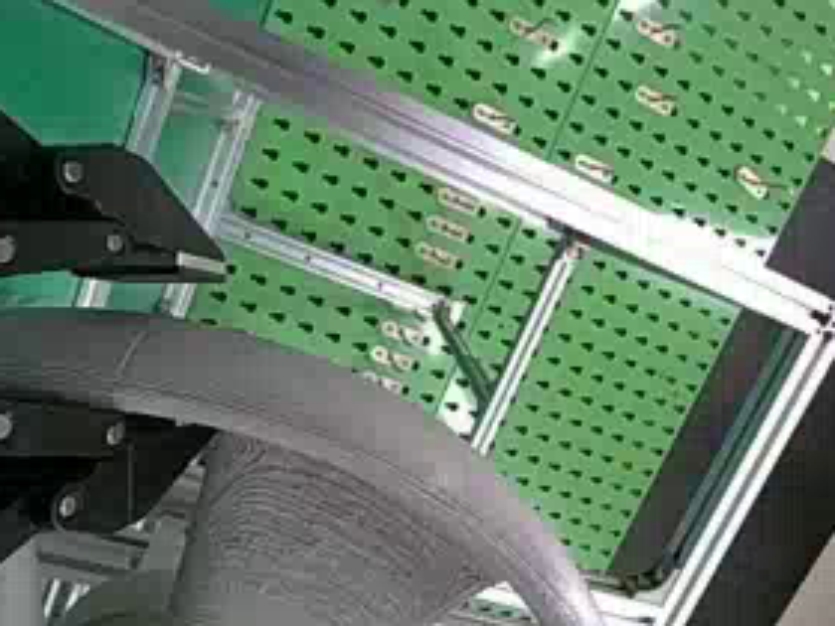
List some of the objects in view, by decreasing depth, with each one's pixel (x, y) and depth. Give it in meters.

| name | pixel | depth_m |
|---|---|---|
| silver aluminum frame | [347, 272] | 1.071 |
| silver aluminum frame | [225, 159] | 0.981 |
| silver aluminum frame | [568, 257] | 0.696 |

